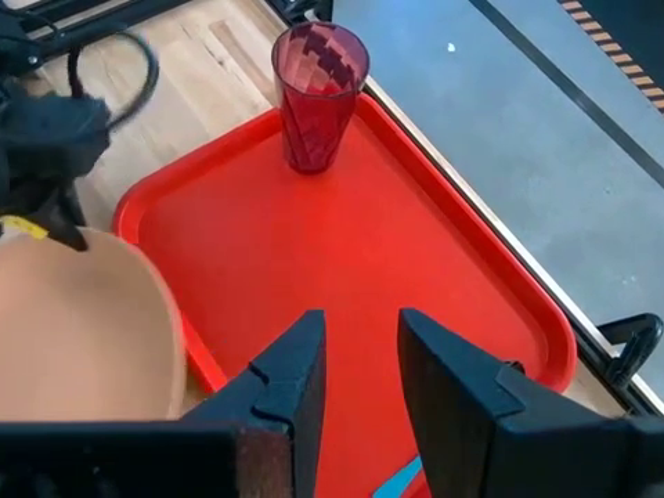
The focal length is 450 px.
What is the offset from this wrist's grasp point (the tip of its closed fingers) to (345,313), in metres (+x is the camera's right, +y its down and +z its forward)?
(0.006, 0.052, 0.386)

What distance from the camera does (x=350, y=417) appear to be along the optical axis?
458mm

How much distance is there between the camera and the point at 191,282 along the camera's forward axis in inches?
19.11

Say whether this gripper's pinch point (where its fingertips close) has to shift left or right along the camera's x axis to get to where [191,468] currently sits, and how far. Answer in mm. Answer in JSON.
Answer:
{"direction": "left", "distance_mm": 19}

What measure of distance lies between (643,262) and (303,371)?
185.7 centimetres

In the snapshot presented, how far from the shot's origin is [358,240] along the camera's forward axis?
527mm

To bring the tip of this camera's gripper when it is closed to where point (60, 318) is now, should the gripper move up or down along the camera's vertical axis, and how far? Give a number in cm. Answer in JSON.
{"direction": "down", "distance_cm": 4.0}

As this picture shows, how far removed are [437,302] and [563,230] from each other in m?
1.277

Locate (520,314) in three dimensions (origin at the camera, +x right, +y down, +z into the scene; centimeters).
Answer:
(21.7, 7.6, 51.9)

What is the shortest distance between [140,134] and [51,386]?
314mm

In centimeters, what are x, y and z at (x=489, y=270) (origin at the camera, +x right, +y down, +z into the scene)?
(18.5, 2.5, 53.4)

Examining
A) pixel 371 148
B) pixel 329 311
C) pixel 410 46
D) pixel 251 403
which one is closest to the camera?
pixel 251 403

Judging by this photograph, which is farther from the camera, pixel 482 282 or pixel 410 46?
pixel 410 46

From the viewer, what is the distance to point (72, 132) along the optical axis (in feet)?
0.943

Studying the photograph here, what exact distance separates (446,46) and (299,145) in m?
1.599

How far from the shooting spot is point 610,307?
1.492 m

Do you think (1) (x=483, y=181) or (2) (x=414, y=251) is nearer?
(2) (x=414, y=251)

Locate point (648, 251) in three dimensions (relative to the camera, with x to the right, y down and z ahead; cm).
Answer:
(111.3, 0.7, 159.3)

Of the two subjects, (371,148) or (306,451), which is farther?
(371,148)

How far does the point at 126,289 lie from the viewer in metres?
0.371

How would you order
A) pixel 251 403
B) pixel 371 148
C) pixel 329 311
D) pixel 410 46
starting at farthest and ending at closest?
pixel 410 46 > pixel 371 148 > pixel 329 311 > pixel 251 403

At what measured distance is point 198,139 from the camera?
21.73 inches

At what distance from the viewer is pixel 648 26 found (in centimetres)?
200.7

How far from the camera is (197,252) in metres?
0.498

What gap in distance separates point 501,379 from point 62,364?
39.1cm

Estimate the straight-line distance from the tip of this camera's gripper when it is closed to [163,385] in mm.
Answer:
284

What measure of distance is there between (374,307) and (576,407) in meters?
0.441
